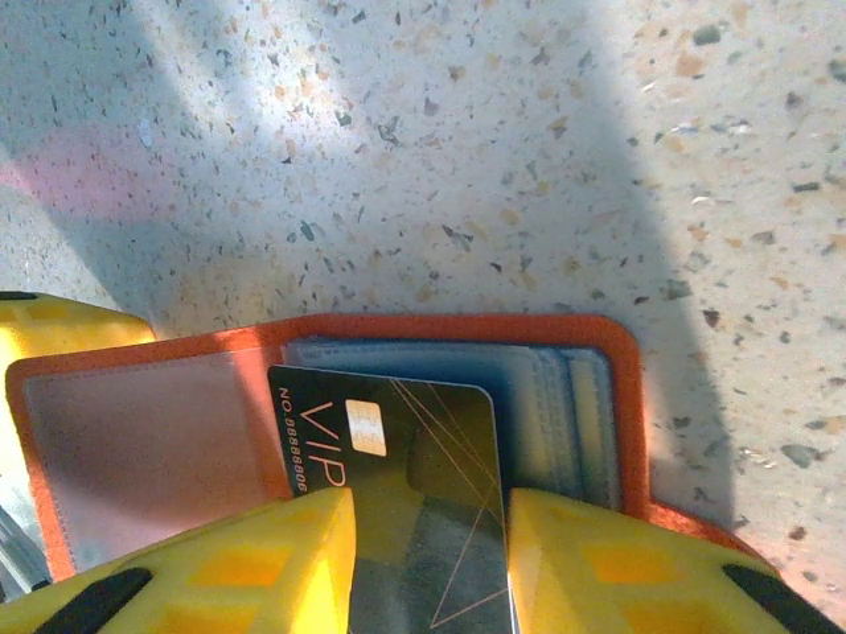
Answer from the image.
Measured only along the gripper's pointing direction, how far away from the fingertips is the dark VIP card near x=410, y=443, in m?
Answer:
0.007 metres
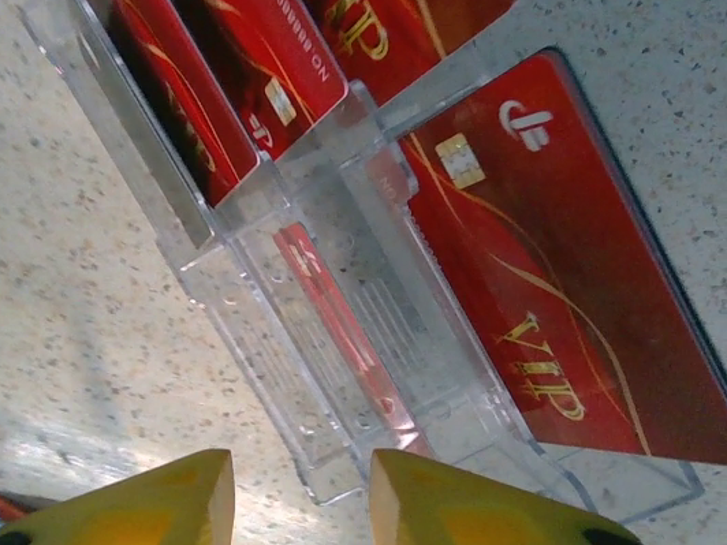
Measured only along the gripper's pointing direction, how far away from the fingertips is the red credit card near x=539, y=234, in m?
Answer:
0.034 metres
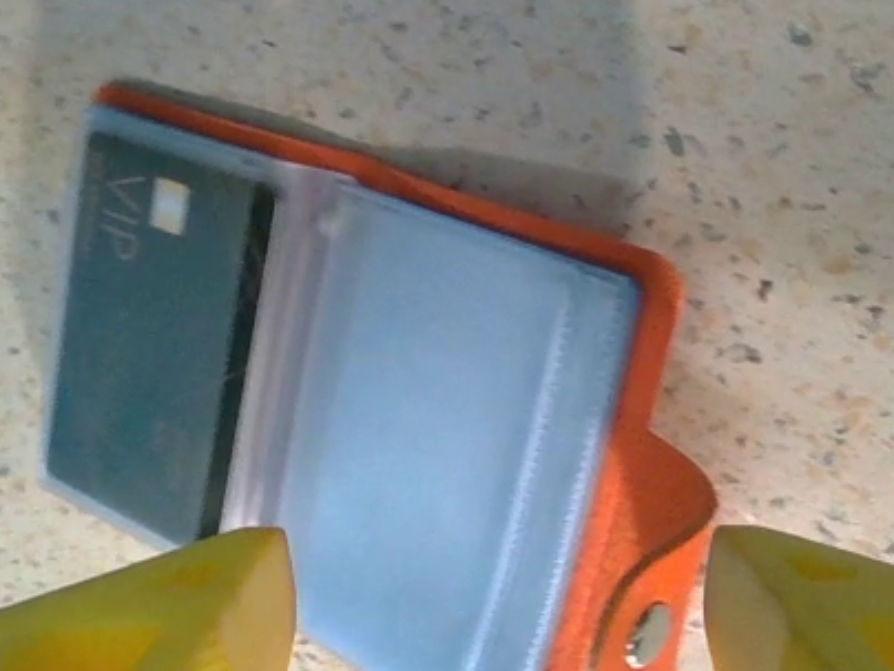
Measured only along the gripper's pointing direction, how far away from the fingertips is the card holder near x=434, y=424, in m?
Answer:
0.061 metres
